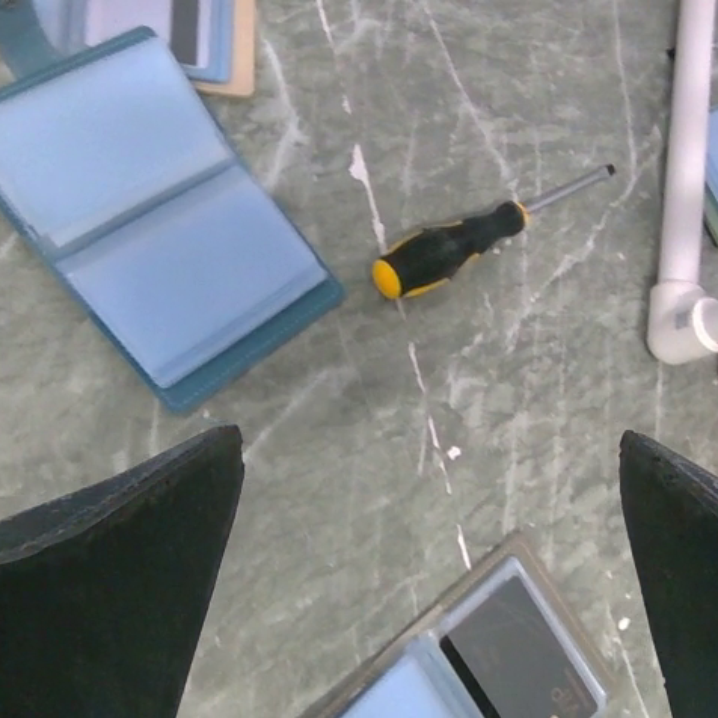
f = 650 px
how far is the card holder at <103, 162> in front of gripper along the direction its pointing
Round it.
~7 inches
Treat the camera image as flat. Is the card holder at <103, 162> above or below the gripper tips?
Above
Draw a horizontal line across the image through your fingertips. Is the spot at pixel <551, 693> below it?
Yes
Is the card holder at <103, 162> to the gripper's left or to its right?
Left
